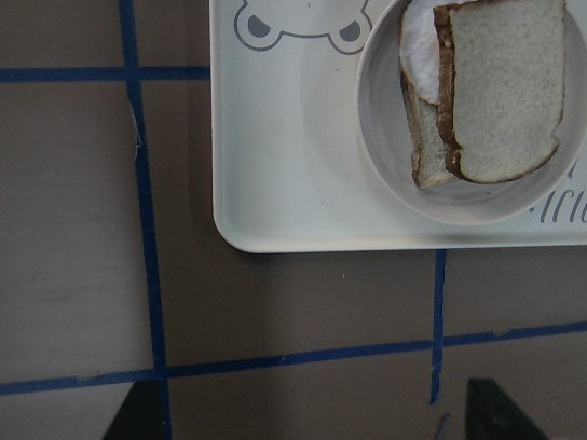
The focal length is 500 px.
Operator question: is the bread at (501, 44) to the gripper's left in this view?
Answer:
Nope.
Depth estimate for the bread at (501, 44), please. (in m)
Answer:
0.364
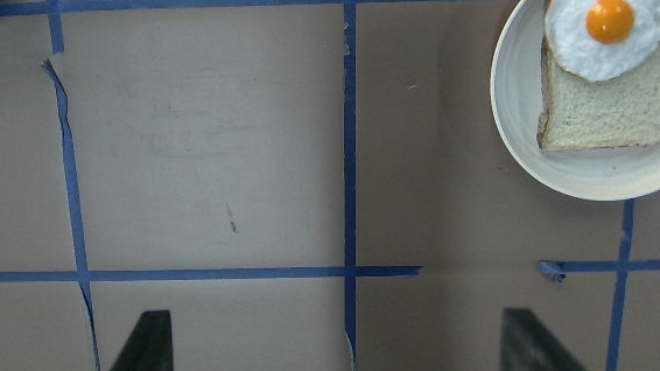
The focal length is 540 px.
Operator question: is the fried egg to the gripper's left in this view?
Answer:
Nope.
Depth estimate for the bread, please. (in m)
Answer:
0.433
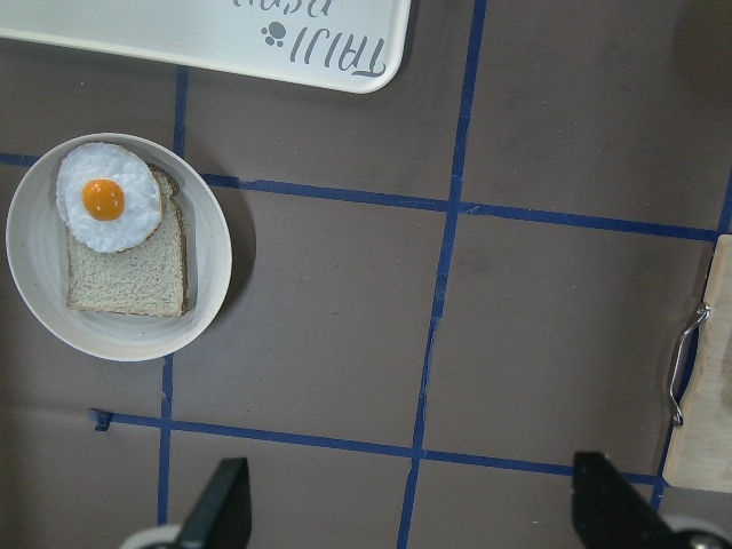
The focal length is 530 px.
Operator question: is the plate at (112, 336) to the gripper's left in this view?
Answer:
Yep.
Depth estimate for the bread, please. (in m)
Answer:
0.474
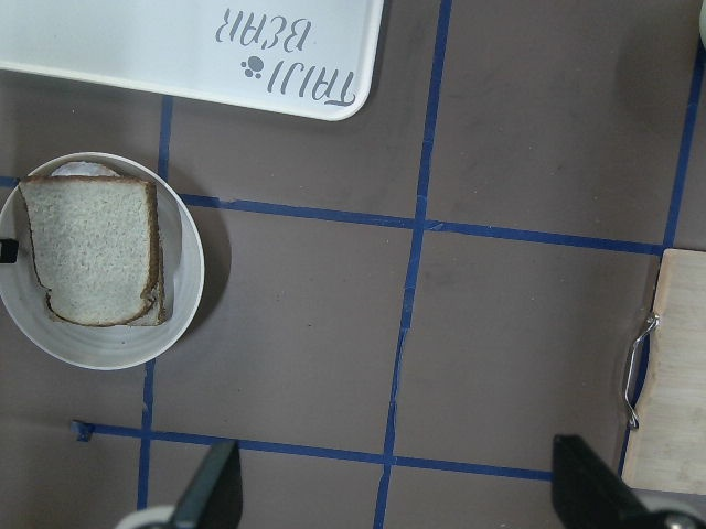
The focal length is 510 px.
Operator question: is the plate at (121, 346) to the gripper's left in this view?
Answer:
Yep.
Depth estimate for the plate at (121, 346), please. (in m)
Answer:
0.496
